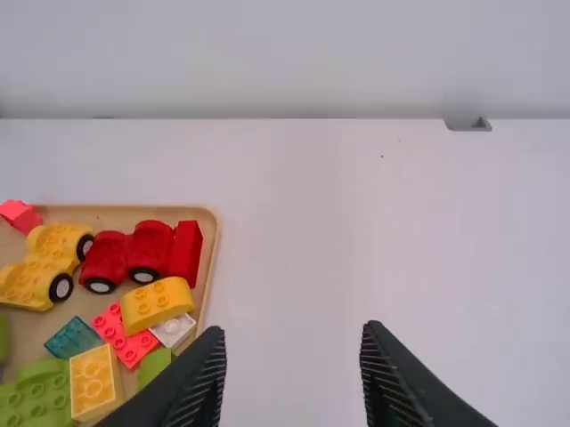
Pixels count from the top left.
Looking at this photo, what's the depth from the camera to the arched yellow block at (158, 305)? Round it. 0.30 metres
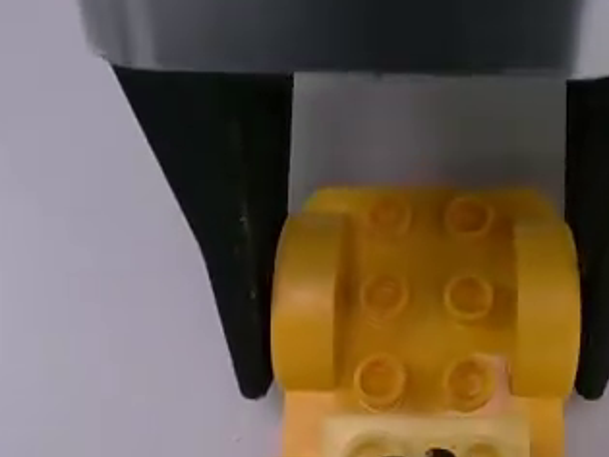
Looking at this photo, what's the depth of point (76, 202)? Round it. 0.19 metres
